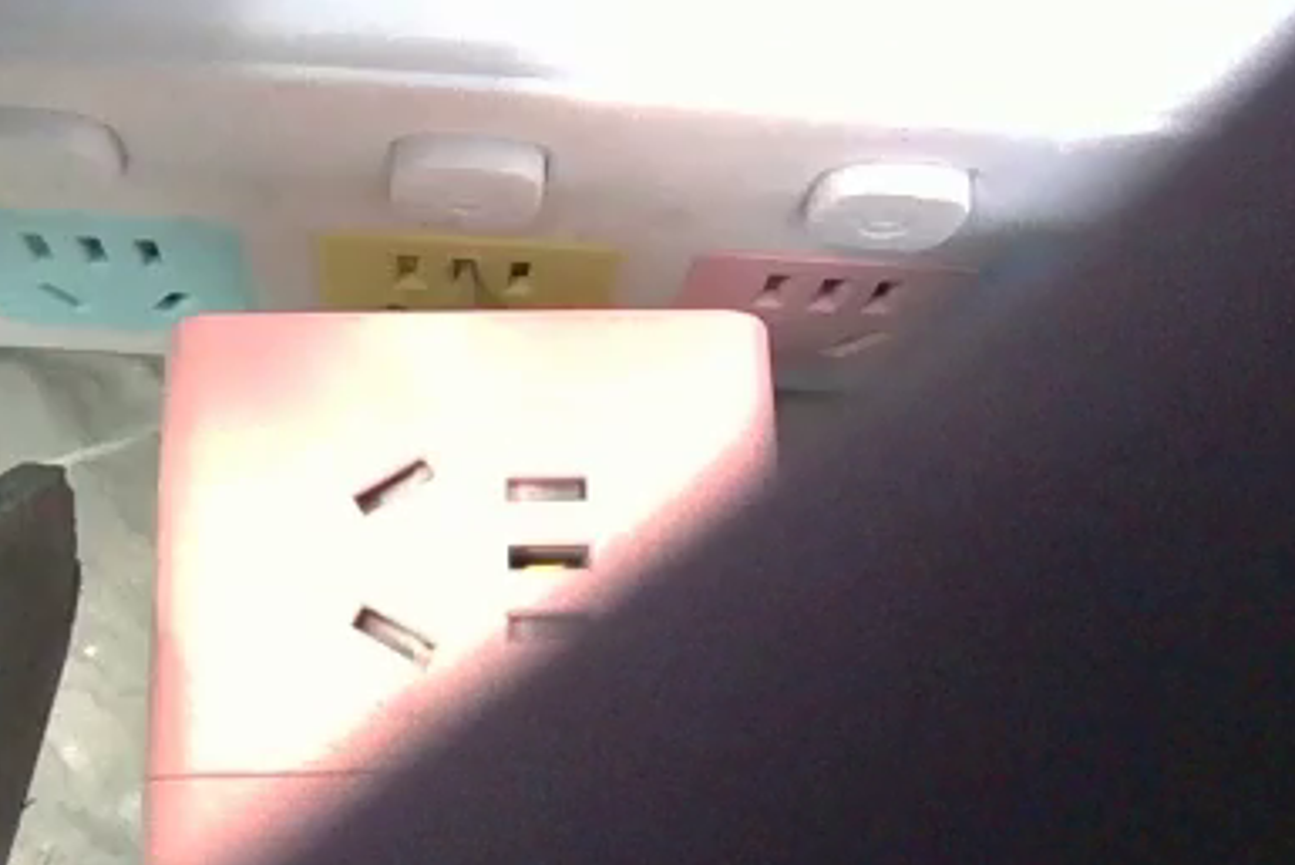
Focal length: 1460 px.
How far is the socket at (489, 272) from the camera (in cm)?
15.8
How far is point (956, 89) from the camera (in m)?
0.13
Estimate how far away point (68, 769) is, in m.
0.19
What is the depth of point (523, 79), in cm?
12.8
